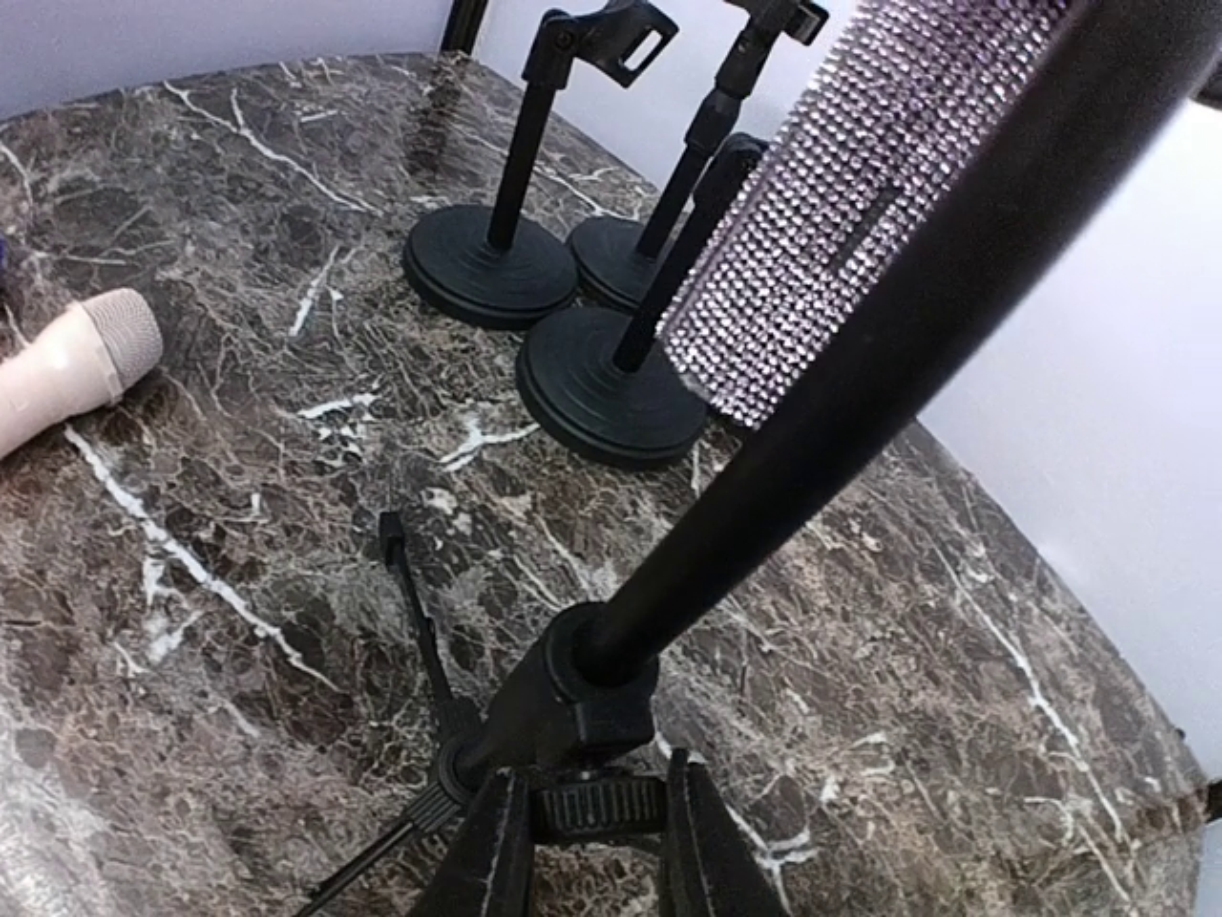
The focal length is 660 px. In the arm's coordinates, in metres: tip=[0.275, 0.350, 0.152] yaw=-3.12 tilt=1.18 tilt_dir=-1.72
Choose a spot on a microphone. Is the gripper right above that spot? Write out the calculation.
Microphone: pixel (104, 344)
Going straight down, the gripper lands at: (442, 858)
Offset right in the image: about -0.178 m
Offset up in the image: about 0.157 m
Image right, in the arm's axes = (cos(yaw), sin(yaw)) = (cos(-3.12), sin(-3.12)) = (-1.000, -0.022)
Image up, in the arm's axes = (-sin(yaw), cos(yaw)) = (0.022, -1.000)
Move = offset right * image right + offset up * image up = -0.178 * (-1.000, -0.022) + 0.157 * (0.022, -1.000) = (0.181, -0.153) m
New position = tip + move = (0.275, 0.350) + (0.181, -0.153) = (0.456, 0.197) m
Distance to move = sqrt(0.181^2 + (-0.153)^2) = 0.237 m
Lined up (within 0.02 m)? 0.237 >= 0.02, so no
